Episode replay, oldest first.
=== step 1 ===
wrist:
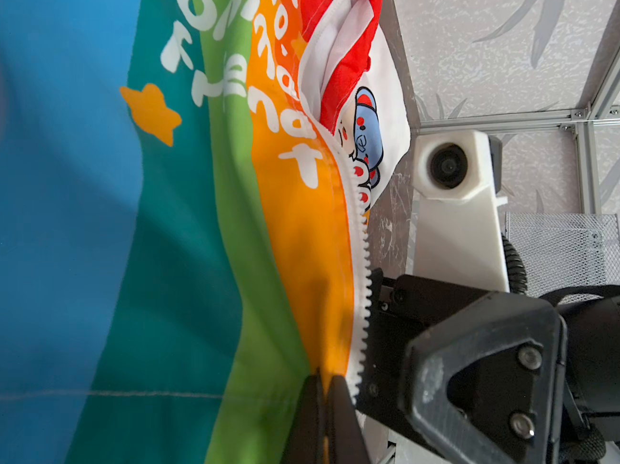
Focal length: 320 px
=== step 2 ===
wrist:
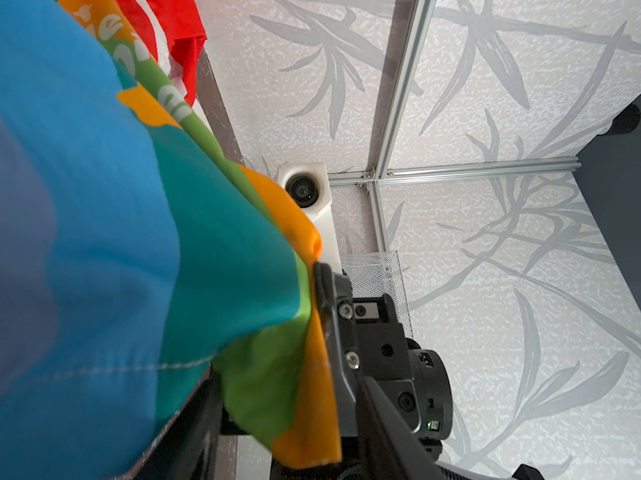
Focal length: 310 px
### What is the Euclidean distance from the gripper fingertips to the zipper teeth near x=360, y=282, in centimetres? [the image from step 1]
4.0 centimetres.

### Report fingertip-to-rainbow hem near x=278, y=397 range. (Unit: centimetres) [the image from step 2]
0.5 centimetres.

